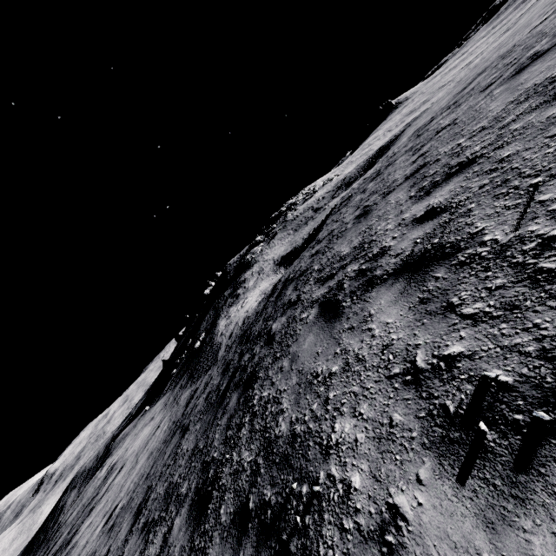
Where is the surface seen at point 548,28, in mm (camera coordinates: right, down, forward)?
(5772, -5327, 5930)

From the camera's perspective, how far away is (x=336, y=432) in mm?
2199

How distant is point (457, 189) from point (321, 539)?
401 cm

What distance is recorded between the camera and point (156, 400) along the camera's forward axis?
29953 millimetres

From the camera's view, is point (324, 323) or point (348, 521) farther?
point (324, 323)

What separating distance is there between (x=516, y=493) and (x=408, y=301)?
1745 millimetres

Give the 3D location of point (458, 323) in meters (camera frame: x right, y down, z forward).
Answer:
(1.29, 0.33, 1.99)

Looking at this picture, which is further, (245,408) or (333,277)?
(333,277)

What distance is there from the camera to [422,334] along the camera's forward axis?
2205mm

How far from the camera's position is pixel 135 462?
12.2 m

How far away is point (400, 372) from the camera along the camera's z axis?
2.11 meters

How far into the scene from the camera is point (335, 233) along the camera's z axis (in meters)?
9.01

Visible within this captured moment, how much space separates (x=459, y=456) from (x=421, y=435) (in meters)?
0.25

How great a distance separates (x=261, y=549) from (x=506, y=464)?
1867mm

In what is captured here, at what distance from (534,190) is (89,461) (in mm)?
89346

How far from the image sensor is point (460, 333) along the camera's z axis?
1.91 meters

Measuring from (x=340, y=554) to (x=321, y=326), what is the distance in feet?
9.12

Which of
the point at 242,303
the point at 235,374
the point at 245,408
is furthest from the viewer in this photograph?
the point at 242,303

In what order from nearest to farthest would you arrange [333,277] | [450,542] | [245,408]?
[450,542]
[245,408]
[333,277]

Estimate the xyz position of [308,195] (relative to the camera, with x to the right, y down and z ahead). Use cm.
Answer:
(433, -1153, 3903)

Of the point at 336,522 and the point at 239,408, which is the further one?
the point at 239,408

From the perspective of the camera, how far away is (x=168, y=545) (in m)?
3.69

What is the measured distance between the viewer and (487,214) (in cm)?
269
